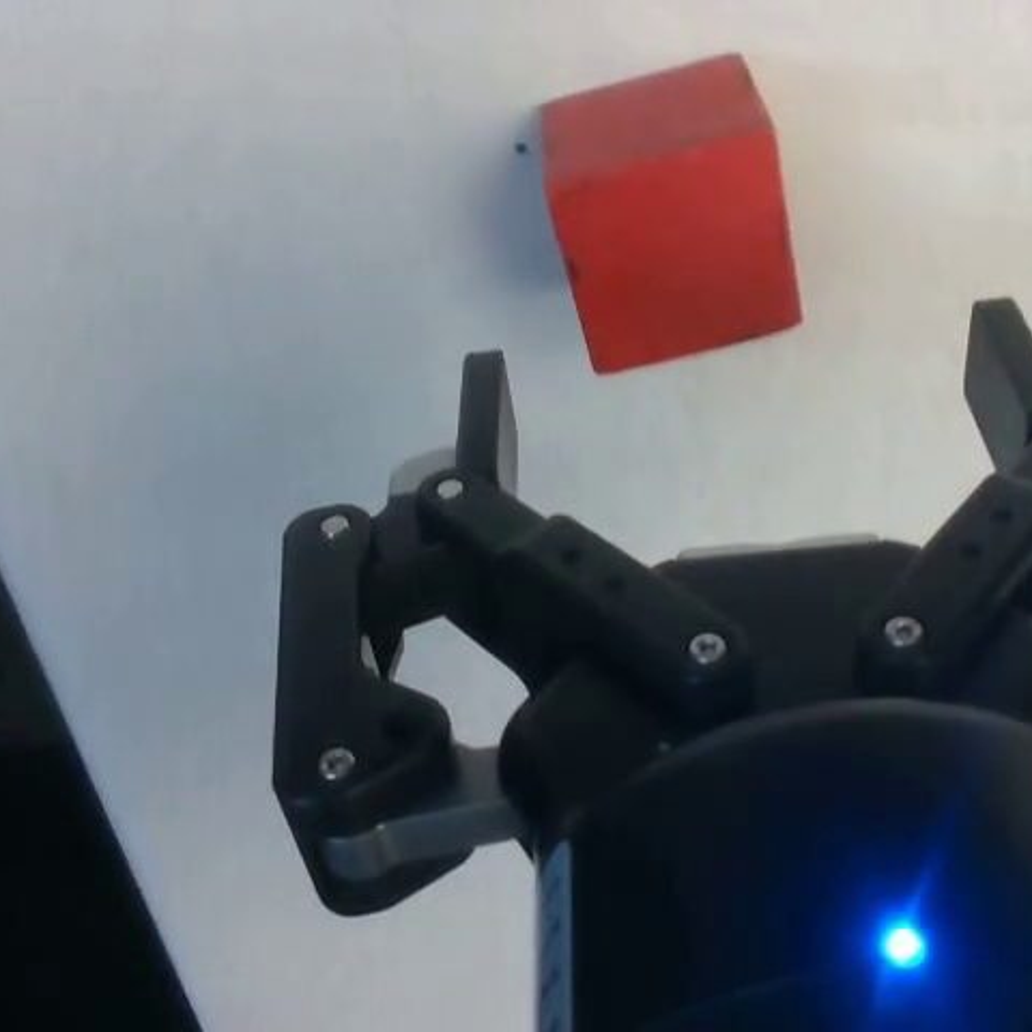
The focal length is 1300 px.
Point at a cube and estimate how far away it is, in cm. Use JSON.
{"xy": [665, 209], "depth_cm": 27.9}
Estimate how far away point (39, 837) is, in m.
1.56
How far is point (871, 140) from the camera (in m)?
0.33
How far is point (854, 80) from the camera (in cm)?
31.6
